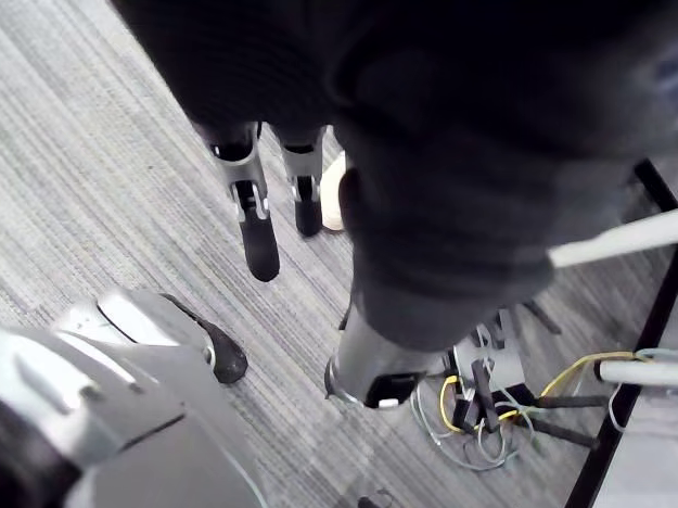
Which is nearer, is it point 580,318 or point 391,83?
point 391,83

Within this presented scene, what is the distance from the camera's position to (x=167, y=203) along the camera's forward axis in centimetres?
57.7

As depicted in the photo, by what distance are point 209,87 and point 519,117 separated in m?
0.065

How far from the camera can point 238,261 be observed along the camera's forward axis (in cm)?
60.2

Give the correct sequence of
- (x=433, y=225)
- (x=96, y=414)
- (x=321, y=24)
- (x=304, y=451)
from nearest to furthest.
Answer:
(x=321, y=24)
(x=433, y=225)
(x=96, y=414)
(x=304, y=451)

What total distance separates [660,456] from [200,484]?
1.004 m

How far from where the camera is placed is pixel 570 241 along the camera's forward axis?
67mm

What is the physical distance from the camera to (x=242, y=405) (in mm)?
561

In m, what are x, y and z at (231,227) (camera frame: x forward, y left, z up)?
(0.609, 0.197, 0.048)

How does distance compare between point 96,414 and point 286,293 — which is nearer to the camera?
point 96,414

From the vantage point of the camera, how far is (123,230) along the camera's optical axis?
54.6cm

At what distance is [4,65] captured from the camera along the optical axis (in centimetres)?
53.0

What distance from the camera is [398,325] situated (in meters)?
0.105

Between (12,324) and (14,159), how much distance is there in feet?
0.821

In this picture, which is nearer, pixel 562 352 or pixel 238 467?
pixel 238 467

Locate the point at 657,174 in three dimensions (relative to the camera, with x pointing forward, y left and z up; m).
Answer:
(1.147, -1.150, 0.287)

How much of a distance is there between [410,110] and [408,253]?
0.036 m

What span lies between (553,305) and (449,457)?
46.8 cm

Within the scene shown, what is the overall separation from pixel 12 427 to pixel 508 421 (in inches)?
32.58

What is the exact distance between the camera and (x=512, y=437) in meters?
0.710

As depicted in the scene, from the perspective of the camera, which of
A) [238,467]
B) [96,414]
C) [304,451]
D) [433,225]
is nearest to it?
[433,225]

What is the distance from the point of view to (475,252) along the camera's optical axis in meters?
0.074

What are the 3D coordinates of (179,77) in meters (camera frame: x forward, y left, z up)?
(0.075, 0.035, 0.039)
